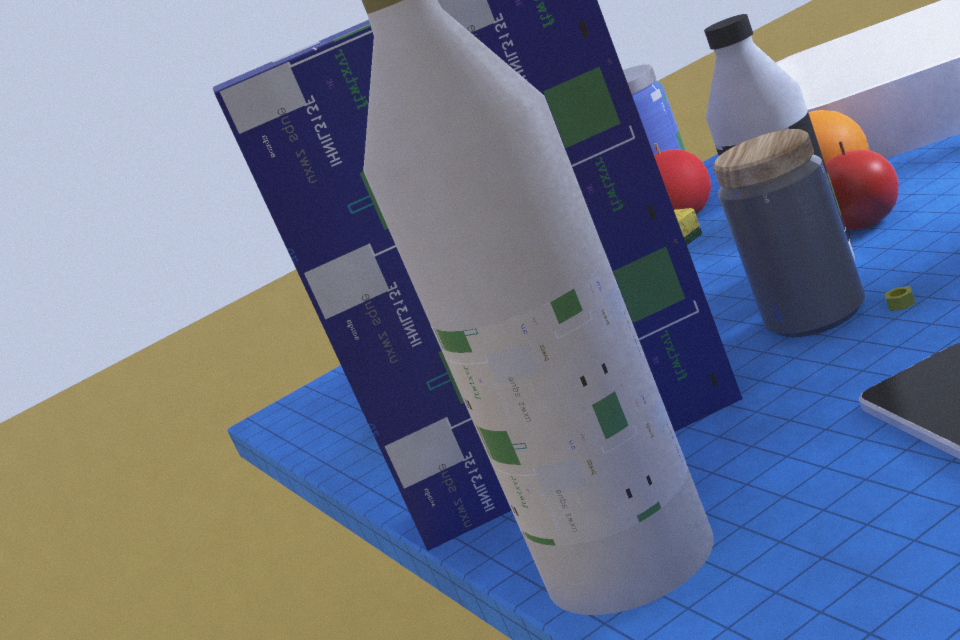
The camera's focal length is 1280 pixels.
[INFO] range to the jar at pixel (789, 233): 30.6 inches
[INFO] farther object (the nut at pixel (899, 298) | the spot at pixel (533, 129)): the nut at pixel (899, 298)
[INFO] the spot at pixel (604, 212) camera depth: 28.2 inches
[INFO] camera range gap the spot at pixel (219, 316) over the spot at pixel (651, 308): 176.5 inches
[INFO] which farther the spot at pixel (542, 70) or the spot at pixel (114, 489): the spot at pixel (114, 489)
